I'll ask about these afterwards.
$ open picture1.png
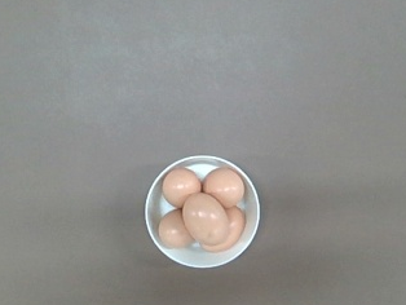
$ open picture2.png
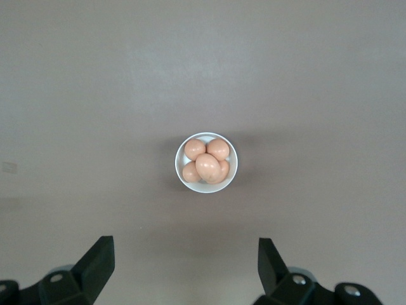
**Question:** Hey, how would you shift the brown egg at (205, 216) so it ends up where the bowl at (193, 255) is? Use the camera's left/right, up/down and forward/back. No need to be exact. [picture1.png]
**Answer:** 12 millimetres left / 45 millimetres down / 40 millimetres forward

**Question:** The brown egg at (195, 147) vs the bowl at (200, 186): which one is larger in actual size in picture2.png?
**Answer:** the bowl

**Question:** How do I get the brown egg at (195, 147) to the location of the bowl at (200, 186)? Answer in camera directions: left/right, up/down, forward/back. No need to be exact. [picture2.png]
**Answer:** 10 millimetres right / 77 millimetres down / 28 millimetres forward

